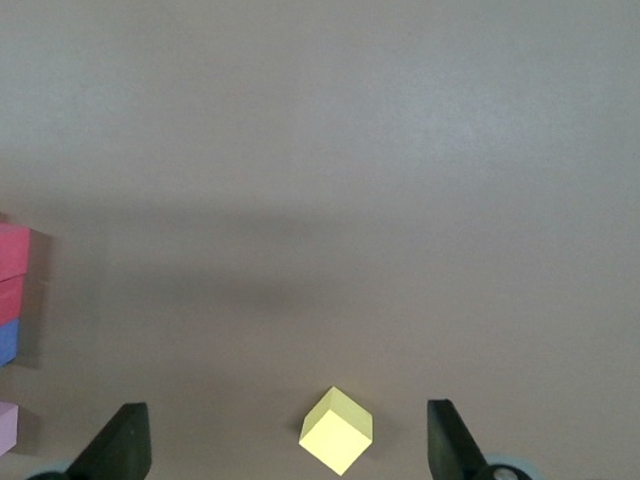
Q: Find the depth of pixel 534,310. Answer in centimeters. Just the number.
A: 55.7
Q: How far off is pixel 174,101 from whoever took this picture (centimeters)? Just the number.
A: 55.6
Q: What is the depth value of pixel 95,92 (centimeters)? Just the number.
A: 56.3
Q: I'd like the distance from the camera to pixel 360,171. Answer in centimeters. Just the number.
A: 54.9
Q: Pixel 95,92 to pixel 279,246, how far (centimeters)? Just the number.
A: 28.7
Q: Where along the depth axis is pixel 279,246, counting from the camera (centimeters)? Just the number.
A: 57.4
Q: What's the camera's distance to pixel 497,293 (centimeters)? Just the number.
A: 55.7
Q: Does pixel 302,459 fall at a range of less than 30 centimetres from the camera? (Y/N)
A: N
